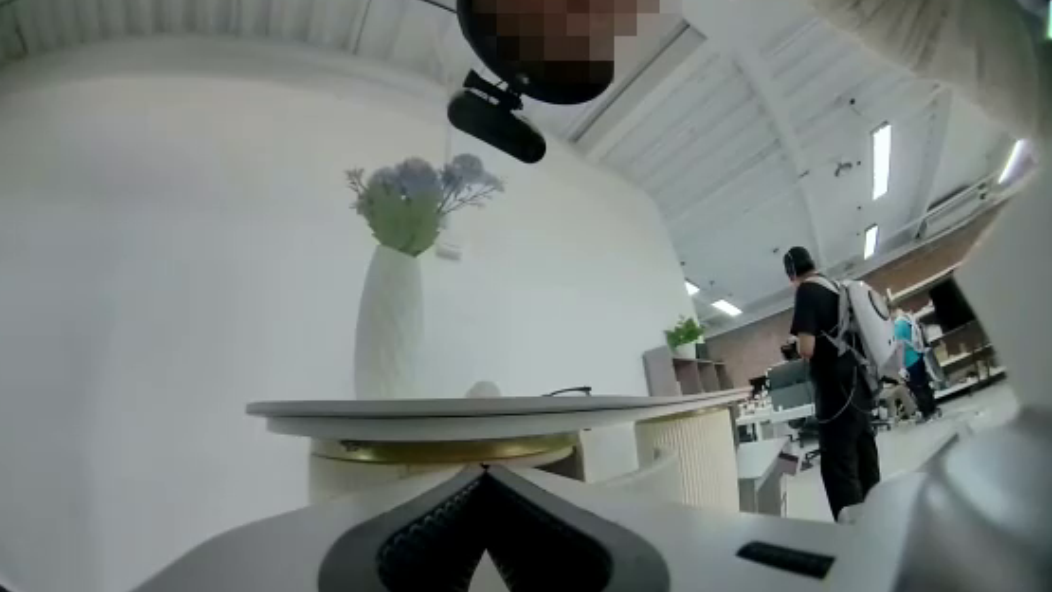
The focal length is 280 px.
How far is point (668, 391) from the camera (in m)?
1.219
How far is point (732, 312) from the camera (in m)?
4.295
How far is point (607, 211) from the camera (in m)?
1.635
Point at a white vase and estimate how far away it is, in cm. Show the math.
Position in the image: (391, 306)
Edge pixels: (359, 322), (421, 328)
Span in the image = sqrt((421 - 359)^2 + (328 - 322)^2) = 62 px
True span ≈ 6.5 cm
Depth = focal length * true span / span in the image = 280 * 6.5 / 62 = 29.4 cm
